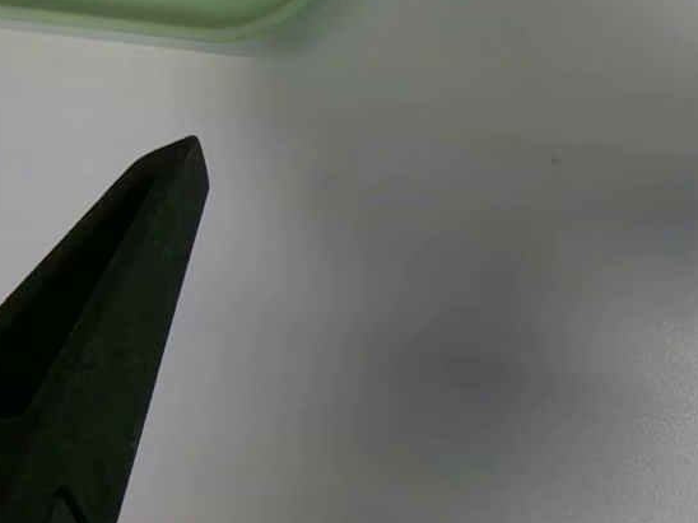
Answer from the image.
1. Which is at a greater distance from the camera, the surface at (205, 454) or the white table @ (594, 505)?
surface at (205, 454)
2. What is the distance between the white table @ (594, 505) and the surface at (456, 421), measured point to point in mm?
38
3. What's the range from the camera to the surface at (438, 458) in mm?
207
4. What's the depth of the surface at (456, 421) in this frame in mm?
203
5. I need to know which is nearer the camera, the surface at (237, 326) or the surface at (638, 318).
surface at (638, 318)
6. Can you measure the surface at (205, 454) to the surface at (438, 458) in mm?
65
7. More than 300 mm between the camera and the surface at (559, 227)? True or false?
False.
